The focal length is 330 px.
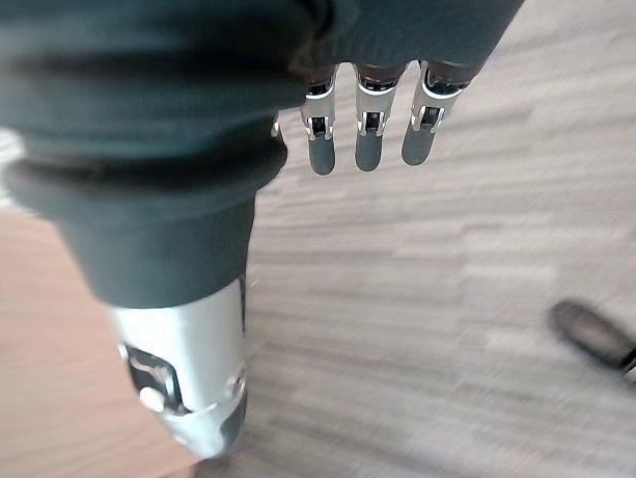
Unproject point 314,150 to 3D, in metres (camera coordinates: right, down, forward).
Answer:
(-0.002, -0.047, 0.176)

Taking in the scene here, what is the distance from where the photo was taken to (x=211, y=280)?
0.069 m

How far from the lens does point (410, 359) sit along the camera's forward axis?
60.1cm

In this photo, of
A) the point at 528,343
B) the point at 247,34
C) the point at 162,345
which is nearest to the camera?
the point at 247,34

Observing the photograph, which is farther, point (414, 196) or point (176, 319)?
point (414, 196)

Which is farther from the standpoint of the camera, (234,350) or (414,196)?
(414,196)

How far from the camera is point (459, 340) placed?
1.911 ft

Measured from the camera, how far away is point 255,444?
733 millimetres

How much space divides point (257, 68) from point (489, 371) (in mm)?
627

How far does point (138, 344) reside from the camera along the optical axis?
2.84 inches

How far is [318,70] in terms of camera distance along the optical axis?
0.326 feet

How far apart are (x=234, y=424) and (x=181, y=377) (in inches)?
1.11

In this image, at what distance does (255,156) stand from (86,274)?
41mm

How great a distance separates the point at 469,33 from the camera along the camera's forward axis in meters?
0.079

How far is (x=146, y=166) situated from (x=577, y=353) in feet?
2.146

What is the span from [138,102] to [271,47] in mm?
22

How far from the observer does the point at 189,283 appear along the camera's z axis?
0.066m

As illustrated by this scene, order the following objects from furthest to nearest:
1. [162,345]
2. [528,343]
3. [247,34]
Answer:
[528,343], [162,345], [247,34]

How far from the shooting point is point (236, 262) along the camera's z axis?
0.238 ft

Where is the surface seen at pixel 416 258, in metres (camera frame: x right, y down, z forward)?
(0.196, 0.039, 0.660)

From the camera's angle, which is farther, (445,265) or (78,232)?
(445,265)

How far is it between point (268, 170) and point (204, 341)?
0.042 meters

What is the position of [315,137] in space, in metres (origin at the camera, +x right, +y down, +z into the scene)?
(-0.001, -0.051, 0.168)
